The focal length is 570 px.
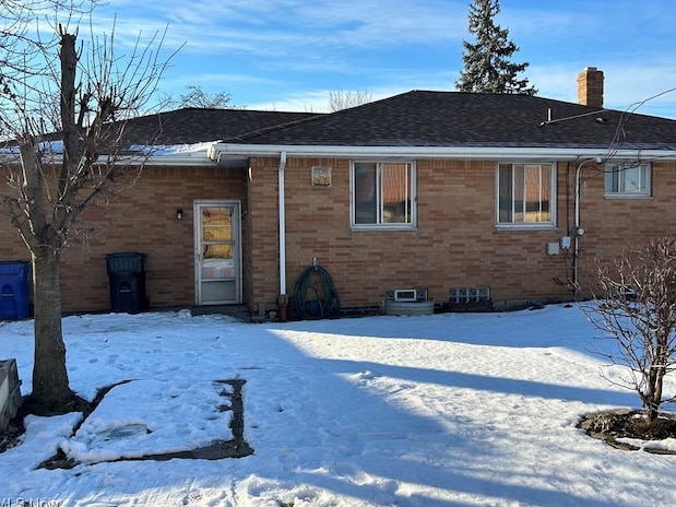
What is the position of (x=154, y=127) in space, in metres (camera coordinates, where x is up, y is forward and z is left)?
(3.00, 13.62, 4.37)

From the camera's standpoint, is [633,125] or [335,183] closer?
[335,183]

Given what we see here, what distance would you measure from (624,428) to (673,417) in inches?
24.8

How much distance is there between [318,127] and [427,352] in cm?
538

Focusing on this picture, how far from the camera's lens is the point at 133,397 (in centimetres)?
565

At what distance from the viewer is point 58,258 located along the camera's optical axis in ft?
18.2

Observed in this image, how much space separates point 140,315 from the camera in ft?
35.2

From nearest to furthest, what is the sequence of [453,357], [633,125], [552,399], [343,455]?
[343,455] < [552,399] < [453,357] < [633,125]

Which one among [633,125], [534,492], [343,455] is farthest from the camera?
[633,125]

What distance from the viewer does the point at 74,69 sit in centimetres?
565

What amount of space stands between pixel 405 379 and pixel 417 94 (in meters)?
10.1

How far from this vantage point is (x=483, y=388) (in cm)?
581

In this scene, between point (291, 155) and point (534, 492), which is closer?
point (534, 492)

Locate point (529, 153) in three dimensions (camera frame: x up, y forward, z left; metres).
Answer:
(1.86, 10.63, -3.56)

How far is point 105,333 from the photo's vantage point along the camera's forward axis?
892 centimetres

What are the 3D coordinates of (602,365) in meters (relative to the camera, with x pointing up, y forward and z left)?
(-1.28, 6.50, -3.02)

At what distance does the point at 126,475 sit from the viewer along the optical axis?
395 centimetres

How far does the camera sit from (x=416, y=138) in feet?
35.6

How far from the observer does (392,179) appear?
35.2ft

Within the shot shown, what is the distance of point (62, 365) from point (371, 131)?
730cm

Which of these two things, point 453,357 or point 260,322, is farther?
point 260,322

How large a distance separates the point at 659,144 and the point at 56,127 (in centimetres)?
1087

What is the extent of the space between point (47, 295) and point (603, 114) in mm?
13034
